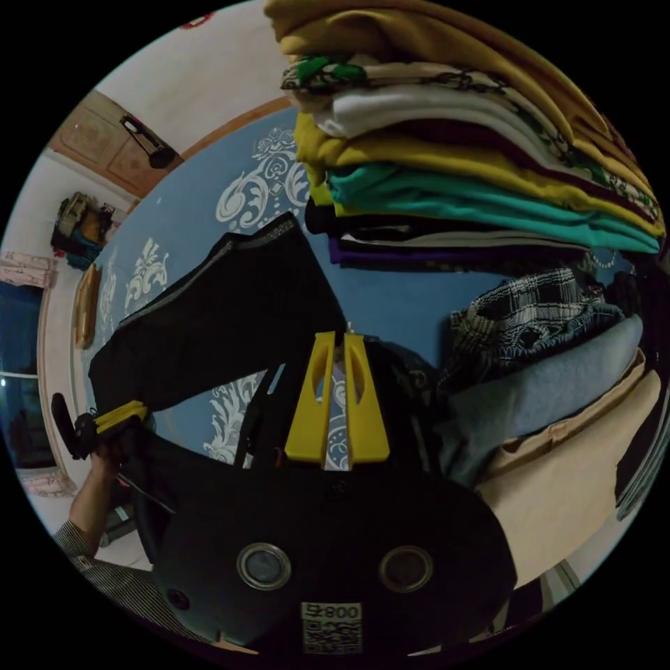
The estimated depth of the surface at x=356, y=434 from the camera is 66 millimetres.
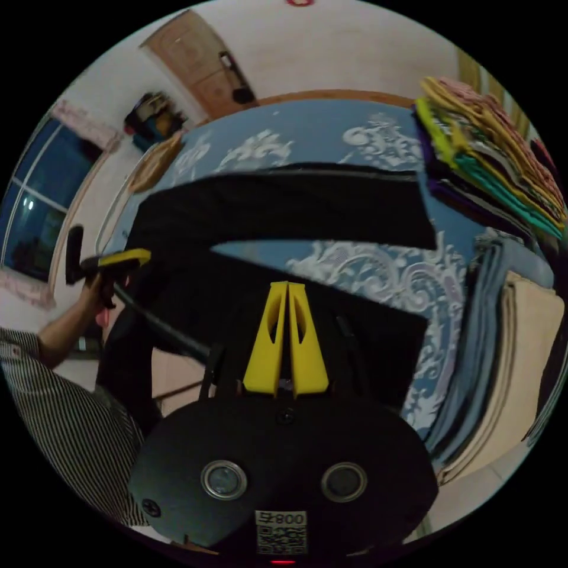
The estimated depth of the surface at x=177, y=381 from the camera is 848 millimetres.
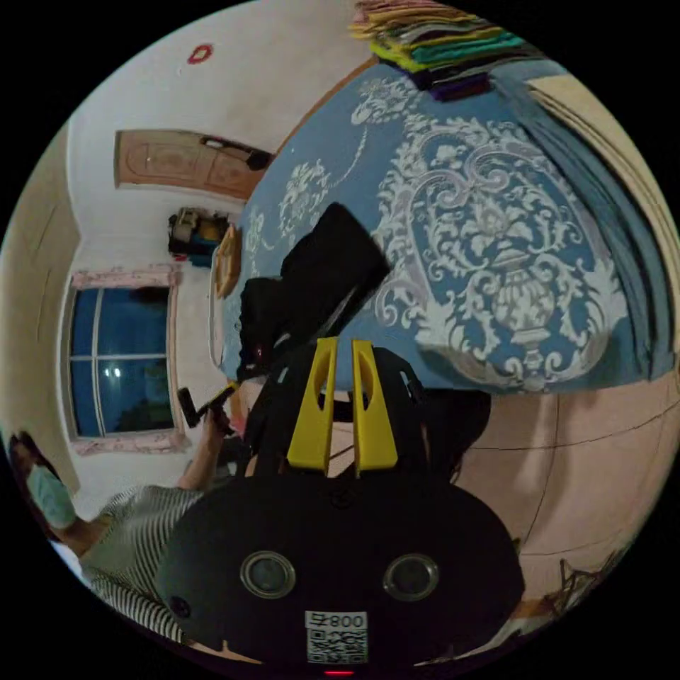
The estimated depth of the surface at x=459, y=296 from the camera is 186 millimetres.
